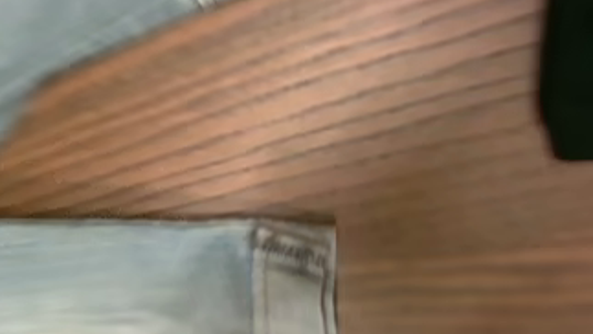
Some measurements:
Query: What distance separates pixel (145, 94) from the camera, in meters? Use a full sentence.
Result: The camera sees pixel (145, 94) at a depth of 0.279 meters.
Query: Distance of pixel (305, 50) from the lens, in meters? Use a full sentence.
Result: Looking through the camera, pixel (305, 50) is about 0.270 meters away.
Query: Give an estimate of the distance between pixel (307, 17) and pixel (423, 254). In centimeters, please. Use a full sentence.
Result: As the crow flies, pixel (307, 17) to pixel (423, 254) is 11.4 centimeters.
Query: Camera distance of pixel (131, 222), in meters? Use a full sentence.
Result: From the lens, pixel (131, 222) is about 0.284 meters away.
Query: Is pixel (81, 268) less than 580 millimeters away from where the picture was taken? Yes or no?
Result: yes
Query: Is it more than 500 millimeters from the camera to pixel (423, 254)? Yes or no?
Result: no
